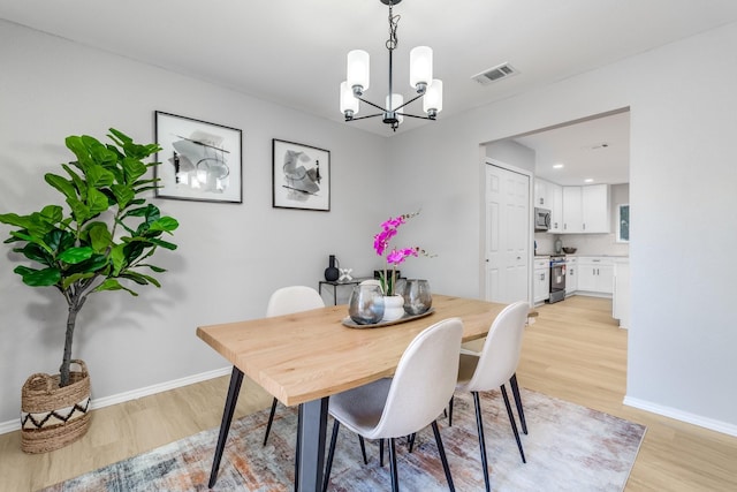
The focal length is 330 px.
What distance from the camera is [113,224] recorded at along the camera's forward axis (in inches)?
94.5

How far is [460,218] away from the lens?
3.51m

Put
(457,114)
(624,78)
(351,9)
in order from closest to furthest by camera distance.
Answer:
(351,9) → (624,78) → (457,114)

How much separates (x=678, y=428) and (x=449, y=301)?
62.5 inches

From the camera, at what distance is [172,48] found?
234 centimetres

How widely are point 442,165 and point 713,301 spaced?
2396 millimetres

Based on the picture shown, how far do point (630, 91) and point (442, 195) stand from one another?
174 cm

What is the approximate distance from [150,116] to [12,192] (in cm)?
98

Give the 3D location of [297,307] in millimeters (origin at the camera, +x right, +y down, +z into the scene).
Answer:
(-449, 387, 2123)

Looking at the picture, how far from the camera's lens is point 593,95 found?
8.45 feet

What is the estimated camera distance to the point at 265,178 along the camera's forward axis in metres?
3.17

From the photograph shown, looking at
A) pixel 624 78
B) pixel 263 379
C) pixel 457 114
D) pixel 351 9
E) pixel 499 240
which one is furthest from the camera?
pixel 499 240

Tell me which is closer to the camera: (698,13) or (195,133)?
(698,13)

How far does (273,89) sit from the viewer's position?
9.72 ft

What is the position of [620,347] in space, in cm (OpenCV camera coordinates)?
(271, 109, 360)

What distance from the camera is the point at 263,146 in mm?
3160

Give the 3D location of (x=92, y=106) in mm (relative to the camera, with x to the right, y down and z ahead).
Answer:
(-1914, -967, 2322)

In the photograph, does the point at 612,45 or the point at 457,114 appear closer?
the point at 612,45

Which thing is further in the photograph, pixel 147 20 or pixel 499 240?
pixel 499 240

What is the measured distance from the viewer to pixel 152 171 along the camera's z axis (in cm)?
256

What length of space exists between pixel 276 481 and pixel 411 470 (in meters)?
0.67

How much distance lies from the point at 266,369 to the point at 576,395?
8.11 ft

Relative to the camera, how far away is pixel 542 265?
19.2 feet
